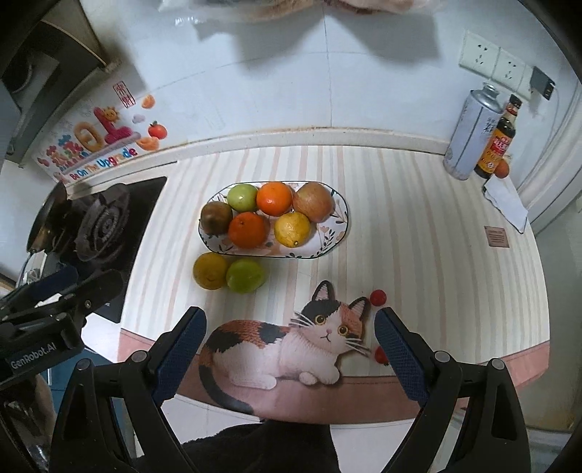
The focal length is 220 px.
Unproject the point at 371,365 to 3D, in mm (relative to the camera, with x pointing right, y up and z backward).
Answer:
(125, -179, -293)

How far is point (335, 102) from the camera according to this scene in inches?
15.55

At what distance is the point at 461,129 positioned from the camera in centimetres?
32.0

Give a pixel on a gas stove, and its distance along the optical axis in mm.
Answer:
(98,225), 486 mm

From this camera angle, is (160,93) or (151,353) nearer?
(151,353)

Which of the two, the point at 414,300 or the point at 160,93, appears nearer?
the point at 414,300

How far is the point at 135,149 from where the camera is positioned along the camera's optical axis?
523 millimetres

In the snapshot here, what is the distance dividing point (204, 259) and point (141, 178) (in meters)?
0.462

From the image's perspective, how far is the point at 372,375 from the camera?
286mm

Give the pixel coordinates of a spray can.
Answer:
[469,135]

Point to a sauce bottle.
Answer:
(497,142)

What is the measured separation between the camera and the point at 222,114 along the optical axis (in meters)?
0.440

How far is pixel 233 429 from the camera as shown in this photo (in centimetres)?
55.8

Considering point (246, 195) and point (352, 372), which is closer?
point (352, 372)

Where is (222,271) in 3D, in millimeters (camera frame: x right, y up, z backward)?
(-108, -38, -347)

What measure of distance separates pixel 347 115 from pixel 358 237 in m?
0.274

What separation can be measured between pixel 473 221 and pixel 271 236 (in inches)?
16.91

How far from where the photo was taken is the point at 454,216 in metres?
0.372

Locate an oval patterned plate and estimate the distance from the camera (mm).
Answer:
(333, 237), 375 mm

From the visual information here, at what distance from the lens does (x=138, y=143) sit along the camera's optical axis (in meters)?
0.504

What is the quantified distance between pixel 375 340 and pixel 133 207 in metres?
0.651

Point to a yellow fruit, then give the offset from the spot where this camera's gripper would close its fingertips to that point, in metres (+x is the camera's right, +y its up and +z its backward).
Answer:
(209, 271), offset (-0.126, -0.001, -0.208)

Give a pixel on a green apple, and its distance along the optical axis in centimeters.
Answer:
(245, 275), 33.5 centimeters
